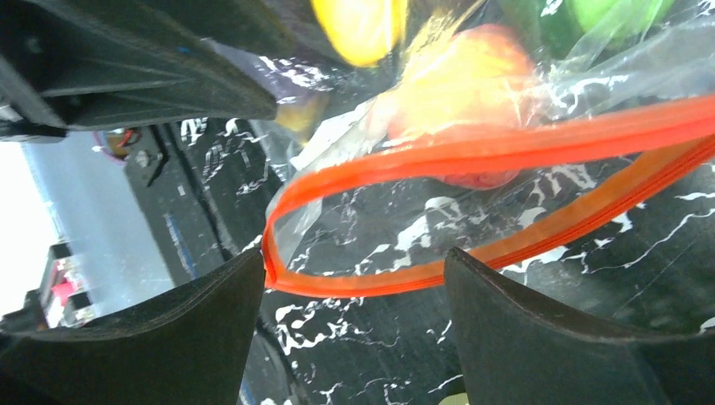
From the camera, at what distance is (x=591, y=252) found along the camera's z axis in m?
0.164

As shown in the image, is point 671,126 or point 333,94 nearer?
point 671,126

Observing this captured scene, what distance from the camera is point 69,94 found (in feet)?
0.406

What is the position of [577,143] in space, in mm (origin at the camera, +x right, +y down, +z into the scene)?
(58, -17, 96)

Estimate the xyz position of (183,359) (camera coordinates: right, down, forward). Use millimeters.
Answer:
(-38, 34, 80)

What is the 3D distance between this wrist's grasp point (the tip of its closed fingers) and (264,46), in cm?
10.0

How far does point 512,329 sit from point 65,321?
960 millimetres

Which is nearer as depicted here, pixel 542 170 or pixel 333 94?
pixel 542 170

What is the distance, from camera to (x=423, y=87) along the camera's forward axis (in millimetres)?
129

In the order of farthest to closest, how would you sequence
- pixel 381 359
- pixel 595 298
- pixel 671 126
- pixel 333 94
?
pixel 381 359 > pixel 333 94 > pixel 595 298 > pixel 671 126

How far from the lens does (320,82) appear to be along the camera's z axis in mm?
200

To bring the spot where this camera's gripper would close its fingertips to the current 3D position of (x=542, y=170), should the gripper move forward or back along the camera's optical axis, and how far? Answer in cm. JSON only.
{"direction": "forward", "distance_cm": 2.1}

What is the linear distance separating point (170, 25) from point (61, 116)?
0.057 metres

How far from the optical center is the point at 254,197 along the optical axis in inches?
12.25

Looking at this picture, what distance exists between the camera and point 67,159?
0.621 metres

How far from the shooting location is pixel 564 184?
6.53 inches

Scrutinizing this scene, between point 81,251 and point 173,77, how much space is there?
0.712 m

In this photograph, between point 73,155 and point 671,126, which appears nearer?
point 671,126

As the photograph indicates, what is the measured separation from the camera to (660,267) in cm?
15.0

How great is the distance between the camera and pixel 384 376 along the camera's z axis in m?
0.258

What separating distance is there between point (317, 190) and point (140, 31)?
0.234ft

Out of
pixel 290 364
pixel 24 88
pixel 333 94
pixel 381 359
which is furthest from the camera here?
pixel 290 364

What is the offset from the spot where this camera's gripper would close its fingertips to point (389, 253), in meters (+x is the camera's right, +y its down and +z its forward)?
(0.022, 0.011, 0.085)

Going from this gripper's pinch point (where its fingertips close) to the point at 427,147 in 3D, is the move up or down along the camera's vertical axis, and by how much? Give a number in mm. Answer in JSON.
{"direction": "up", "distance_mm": 38}

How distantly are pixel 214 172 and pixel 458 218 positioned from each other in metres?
0.240

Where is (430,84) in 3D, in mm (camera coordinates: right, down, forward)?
(26, -43, 129)

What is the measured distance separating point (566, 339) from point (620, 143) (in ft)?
0.195
